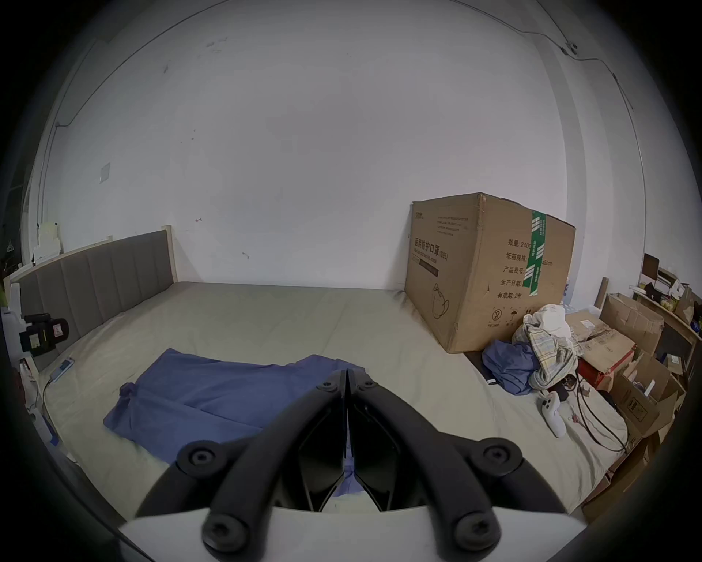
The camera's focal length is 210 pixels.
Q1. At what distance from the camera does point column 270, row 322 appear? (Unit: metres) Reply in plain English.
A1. From the lens, point column 270, row 322 is about 0.737m away.

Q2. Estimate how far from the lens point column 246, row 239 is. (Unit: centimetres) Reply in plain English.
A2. Along the camera's viewing axis, point column 246, row 239 is 107.6cm out.

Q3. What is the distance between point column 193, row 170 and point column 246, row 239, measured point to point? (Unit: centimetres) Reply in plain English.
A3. Going straight from point column 193, row 170 to point column 246, row 239 covers 60.7cm.

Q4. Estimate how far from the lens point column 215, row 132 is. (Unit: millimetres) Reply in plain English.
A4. In this image, the depth of point column 215, row 132 is roughly 857mm.

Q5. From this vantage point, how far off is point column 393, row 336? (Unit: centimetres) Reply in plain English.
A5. In this image, the depth of point column 393, row 336 is roughly 70.1cm.

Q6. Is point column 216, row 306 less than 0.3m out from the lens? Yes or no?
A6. no

